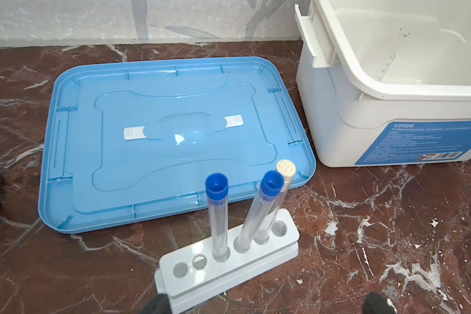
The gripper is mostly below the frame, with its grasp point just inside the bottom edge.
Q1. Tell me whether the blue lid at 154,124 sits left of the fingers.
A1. yes

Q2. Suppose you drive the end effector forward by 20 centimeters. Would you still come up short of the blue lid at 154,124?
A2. yes

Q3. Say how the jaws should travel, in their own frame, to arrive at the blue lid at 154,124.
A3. left 15.5 centimeters / down 6.7 centimeters / forward 31.6 centimeters

